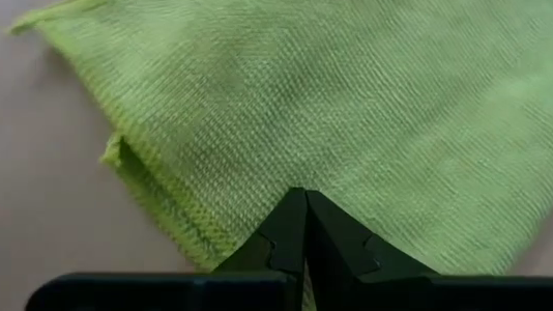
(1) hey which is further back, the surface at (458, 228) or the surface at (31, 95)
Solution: The surface at (458, 228).
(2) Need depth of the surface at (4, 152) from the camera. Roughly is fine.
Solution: 8 cm.
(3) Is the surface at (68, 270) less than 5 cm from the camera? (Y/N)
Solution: N.
